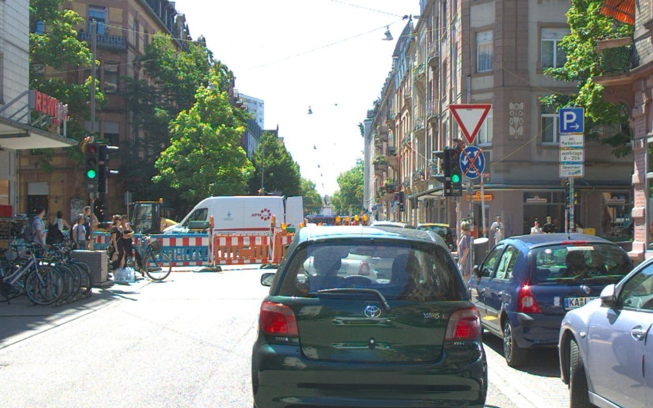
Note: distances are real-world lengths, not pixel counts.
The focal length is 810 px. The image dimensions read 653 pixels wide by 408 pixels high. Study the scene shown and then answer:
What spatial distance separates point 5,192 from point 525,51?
25928mm

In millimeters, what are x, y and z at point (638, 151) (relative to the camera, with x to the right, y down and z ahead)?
(6767, -1088, 17525)

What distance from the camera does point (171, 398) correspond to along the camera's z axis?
7.24 metres

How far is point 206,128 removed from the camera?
45.6 meters

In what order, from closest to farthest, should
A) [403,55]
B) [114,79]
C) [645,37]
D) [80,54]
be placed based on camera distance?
[645,37]
[80,54]
[114,79]
[403,55]

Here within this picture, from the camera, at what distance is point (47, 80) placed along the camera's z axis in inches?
2064

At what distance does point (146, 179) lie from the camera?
50.4 meters

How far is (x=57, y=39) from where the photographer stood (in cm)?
4740

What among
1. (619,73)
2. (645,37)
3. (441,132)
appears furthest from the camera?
(441,132)

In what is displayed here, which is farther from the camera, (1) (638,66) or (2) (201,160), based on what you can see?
(2) (201,160)

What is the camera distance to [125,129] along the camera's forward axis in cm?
5257

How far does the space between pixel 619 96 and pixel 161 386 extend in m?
14.1

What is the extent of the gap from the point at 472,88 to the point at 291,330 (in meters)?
37.5

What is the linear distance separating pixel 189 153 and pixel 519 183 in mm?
23685

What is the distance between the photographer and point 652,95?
55.0 ft

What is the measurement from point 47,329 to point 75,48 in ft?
117

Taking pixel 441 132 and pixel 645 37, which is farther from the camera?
pixel 441 132

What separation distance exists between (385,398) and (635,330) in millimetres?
1773

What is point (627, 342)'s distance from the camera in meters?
5.54

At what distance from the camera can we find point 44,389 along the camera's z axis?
786 cm

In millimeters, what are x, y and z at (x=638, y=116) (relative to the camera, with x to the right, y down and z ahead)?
(6764, -1810, 17523)

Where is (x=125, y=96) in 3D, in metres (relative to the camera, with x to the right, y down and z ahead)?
(-12.63, -6.44, 51.63)

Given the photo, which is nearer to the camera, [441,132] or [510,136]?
[510,136]
